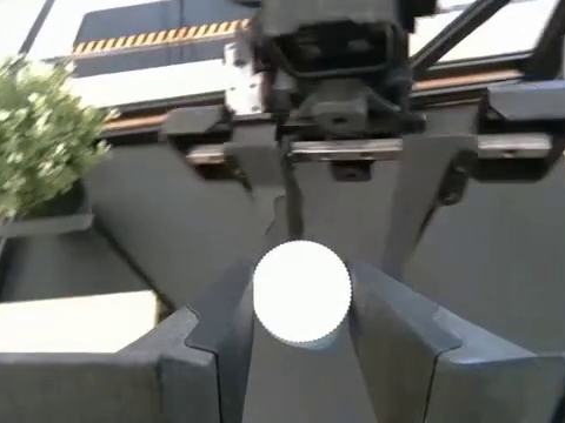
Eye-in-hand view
Q1. Find the depth of the white cap seen at 303,293.
A1. Approximately 9.5 centimeters

Q2. What's the additional depth of the spot at pixel 10,254 compared with the spot at pixel 12,195?
A2. Approximately 12.5 centimeters

Q3. depth of the spot at pixel 523,269
A3. Approximately 40.9 centimeters

